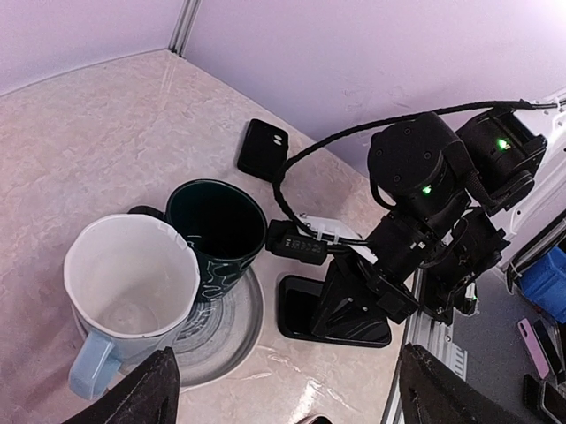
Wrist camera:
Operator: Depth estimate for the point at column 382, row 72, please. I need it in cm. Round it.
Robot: Somewhere near 57 cm.
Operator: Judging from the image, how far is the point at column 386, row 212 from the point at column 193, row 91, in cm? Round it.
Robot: My estimate is 44 cm.
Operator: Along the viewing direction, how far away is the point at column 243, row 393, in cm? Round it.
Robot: Depth: 25 cm.
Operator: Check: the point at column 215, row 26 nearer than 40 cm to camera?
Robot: Nope
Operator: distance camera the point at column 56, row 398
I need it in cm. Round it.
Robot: That's 17 cm.
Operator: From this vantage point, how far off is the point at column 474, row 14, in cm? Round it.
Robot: I'd say 43 cm.
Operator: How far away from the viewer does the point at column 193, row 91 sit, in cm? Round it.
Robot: 56 cm or so.
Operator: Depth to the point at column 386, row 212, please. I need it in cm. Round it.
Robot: Estimated at 56 cm.
